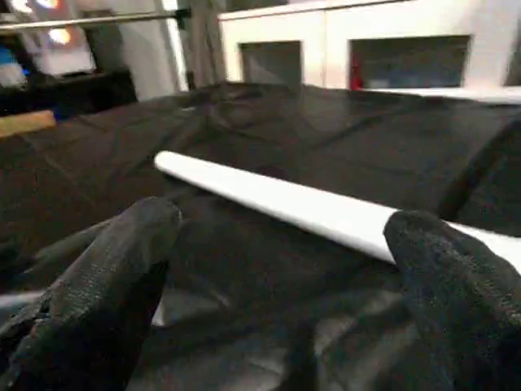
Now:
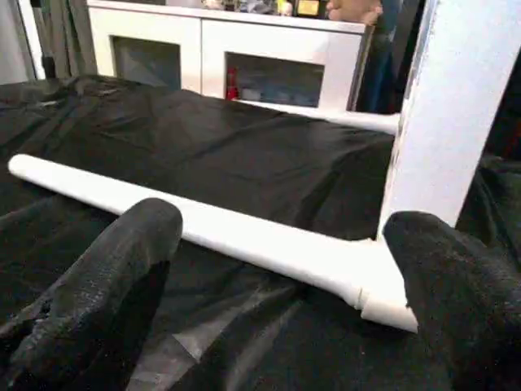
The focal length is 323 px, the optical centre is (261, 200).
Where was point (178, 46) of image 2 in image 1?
[300, 42]
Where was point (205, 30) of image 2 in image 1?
[329, 21]
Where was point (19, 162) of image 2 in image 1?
[162, 158]
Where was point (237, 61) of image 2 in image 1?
[362, 48]
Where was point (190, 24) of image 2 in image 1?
[313, 18]
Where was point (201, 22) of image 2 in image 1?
[325, 13]
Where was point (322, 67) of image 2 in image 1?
[467, 38]
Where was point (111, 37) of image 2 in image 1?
[239, 45]
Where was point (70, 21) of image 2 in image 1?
[207, 38]
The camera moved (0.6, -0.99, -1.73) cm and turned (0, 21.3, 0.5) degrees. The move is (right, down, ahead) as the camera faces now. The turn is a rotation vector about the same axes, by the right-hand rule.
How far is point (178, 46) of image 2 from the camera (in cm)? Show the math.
Same point in image 1: (300, 42)
Lens distortion: small
With the camera's turn undone = (300, 42) rotated by (0, -21.3, -0.5) degrees = (177, 38)
Disparity in y = 38 - 46 = -8 px, too small to triangulate
Depth by eye: about 80.6 cm
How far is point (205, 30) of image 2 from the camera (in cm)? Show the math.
Same point in image 1: (329, 21)
Lens distortion: small
With the camera's turn undone = (329, 21) rotated by (0, -21.3, -0.5) degrees = (206, 22)
Disparity in y = 22 - 30 = -8 px, too small to triangulate
Depth by eye: about 75.1 cm
